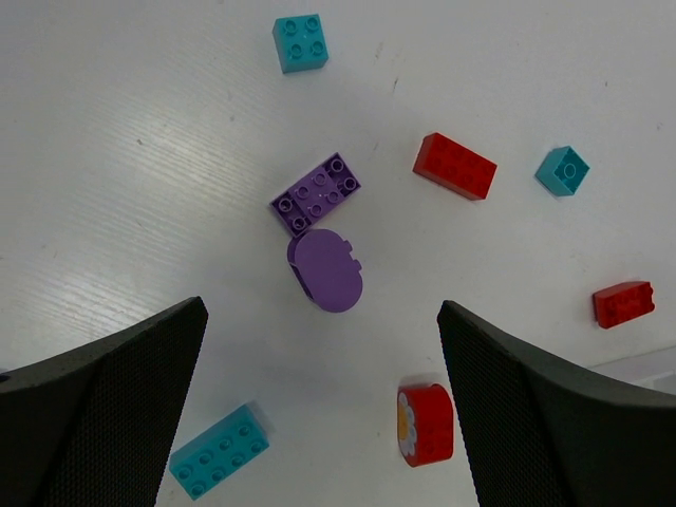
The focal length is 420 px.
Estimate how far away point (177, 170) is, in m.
0.286
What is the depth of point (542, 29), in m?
0.365
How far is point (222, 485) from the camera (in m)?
0.311
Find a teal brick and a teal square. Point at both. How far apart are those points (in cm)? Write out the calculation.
Teal brick: pixel (218, 451), depth ≈ 29.0 cm
Teal square: pixel (299, 42), depth ≈ 28.6 cm
Offset across the image ≈ 29.2 cm
Depth offset = 29.0 − 28.6 = 0.4 cm
Distance = √(offset across the image² + depth offset²) = √(29.2² + 0.4²) = 29.2 cm
